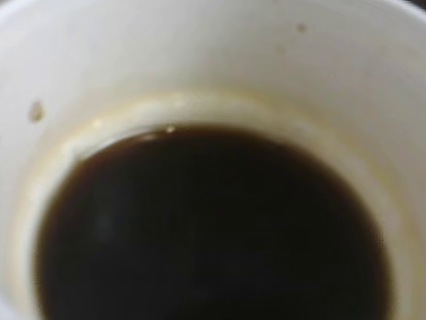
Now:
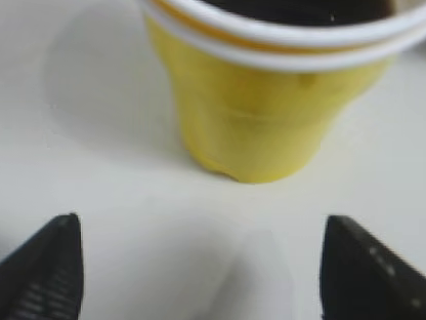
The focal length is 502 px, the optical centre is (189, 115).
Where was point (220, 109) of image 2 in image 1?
out of view
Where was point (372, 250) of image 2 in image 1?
on the gripper
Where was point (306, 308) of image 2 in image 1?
out of view
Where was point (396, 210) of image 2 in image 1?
out of view
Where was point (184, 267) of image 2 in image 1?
out of view
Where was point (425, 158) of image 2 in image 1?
out of view
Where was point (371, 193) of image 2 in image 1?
out of view
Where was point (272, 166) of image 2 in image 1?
out of view
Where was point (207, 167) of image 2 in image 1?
out of view
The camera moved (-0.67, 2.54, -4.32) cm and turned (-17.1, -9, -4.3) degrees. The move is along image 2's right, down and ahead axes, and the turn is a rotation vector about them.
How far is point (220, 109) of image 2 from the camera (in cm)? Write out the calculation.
Match in image 1: out of view, so can't triangulate
Depth ~ 11.2 cm
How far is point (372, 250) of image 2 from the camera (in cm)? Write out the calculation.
Match in image 1: it moves with the camera, so can't triangulate
Depth ~ 9.2 cm
